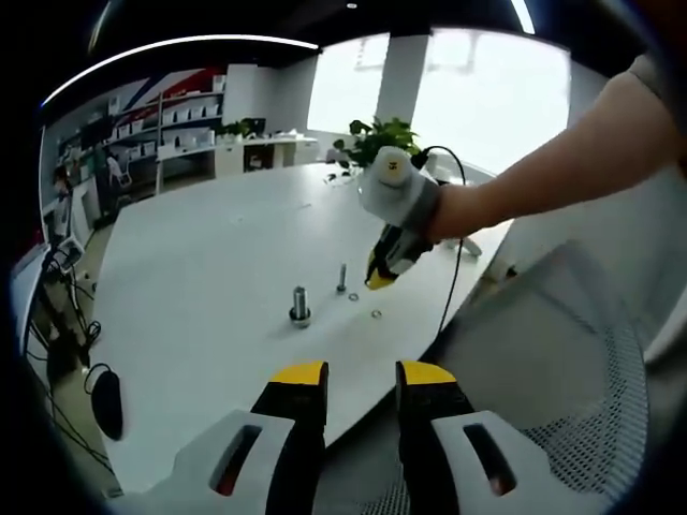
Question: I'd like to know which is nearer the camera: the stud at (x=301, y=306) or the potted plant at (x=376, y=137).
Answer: the stud

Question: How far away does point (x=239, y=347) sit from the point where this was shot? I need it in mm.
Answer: 295 mm

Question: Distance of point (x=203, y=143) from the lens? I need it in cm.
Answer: 233.0 cm

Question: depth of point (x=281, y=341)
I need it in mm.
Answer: 320 mm

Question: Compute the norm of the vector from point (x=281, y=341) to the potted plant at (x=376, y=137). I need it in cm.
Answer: 96.8 cm

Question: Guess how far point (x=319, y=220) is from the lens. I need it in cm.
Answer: 68.4 cm

